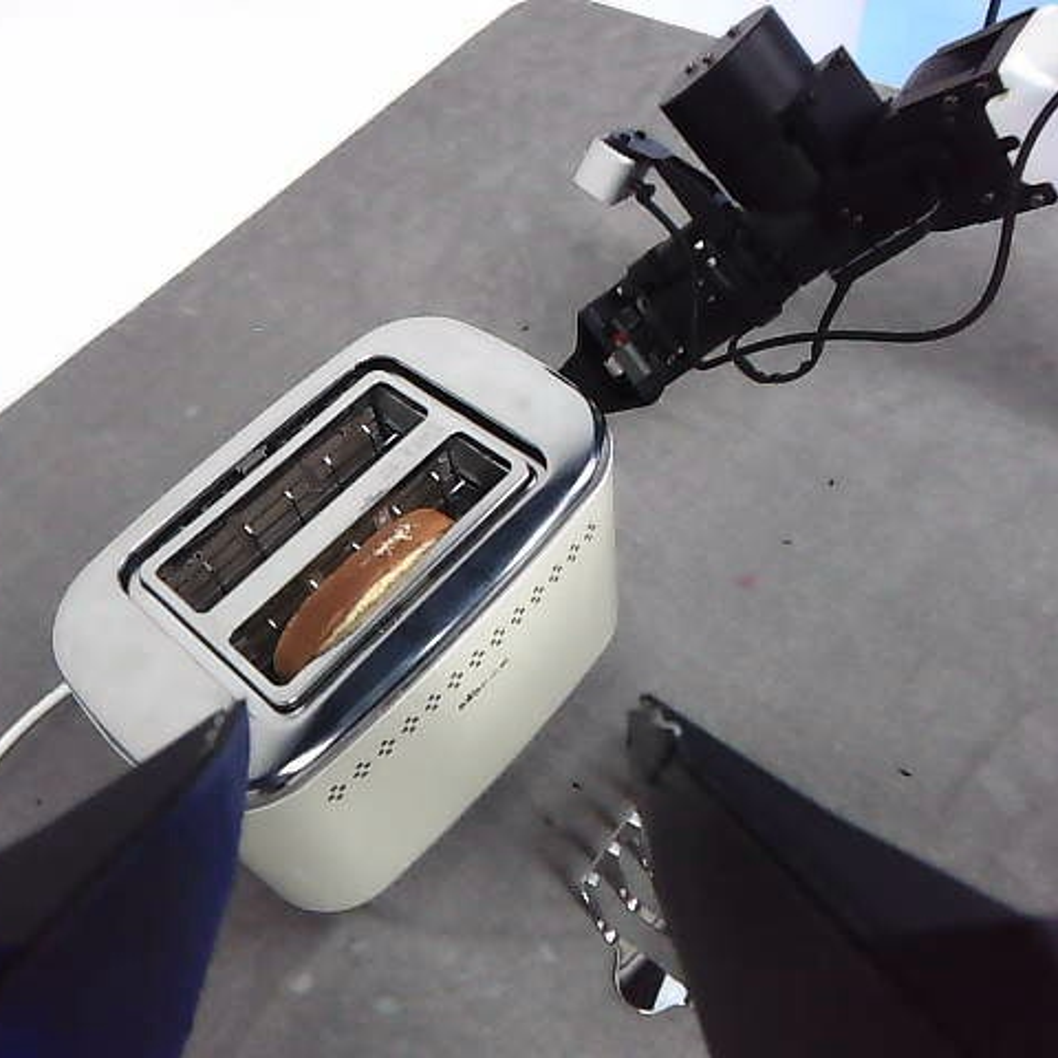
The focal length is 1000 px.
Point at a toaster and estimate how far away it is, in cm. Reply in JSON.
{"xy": [393, 728], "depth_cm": 40.5}
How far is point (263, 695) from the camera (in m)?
0.394
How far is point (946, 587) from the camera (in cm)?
56.8
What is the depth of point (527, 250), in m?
0.779
